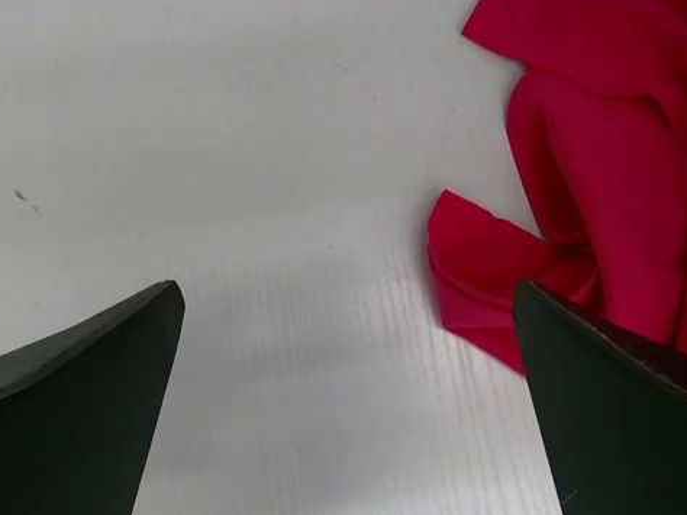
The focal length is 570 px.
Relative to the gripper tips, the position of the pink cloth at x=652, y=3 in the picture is higher.
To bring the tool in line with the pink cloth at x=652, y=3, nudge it right.
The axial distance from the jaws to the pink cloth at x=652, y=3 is 178 millimeters.
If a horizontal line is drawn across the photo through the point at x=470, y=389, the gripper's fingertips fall above it.
